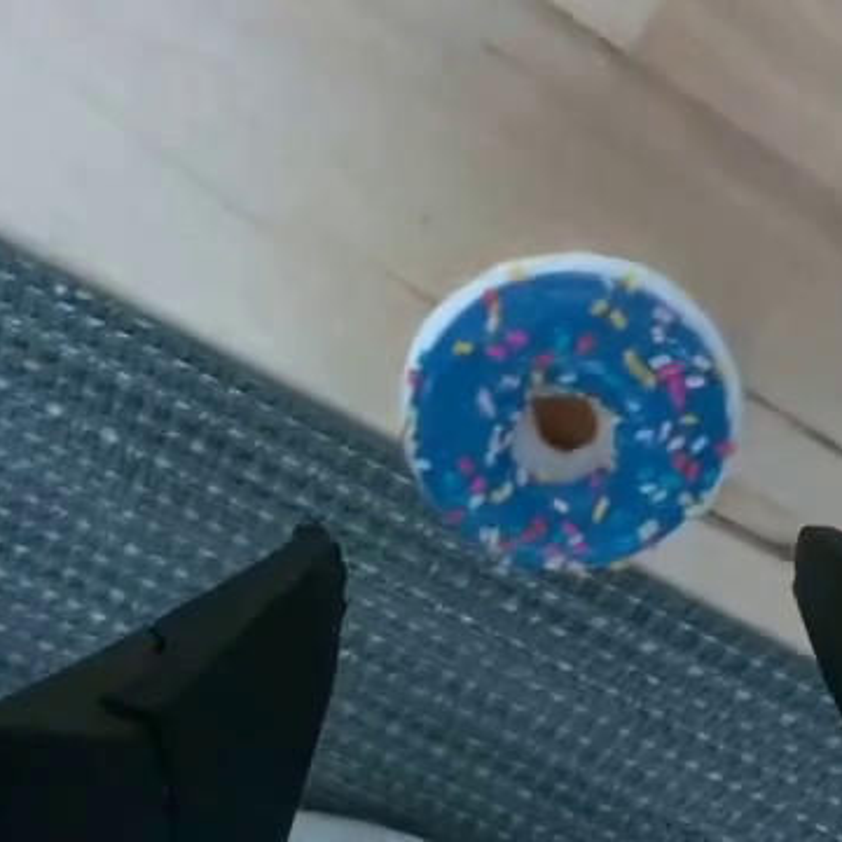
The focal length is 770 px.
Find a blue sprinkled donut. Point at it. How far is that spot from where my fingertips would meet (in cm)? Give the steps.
Where the fingertips would meet: at (575, 563), depth ≈ 10.9 cm
Blue sprinkled donut: at (574, 328), depth ≈ 10.3 cm
Forward = object depth - fingertip depth = 10.3 - 10.9 = -0.6 cm
Right of the fingertips ≈ -0.1 cm
Down from the fingertips ≈ -3.3 cm
Straight-line distance = √(forward² + right² + down²) = √((-0.6)² + (-0.1)² + (-3.3)²) = 3.4 cm
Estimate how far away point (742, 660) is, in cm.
13.9
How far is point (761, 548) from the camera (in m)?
0.13
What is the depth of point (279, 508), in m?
0.14
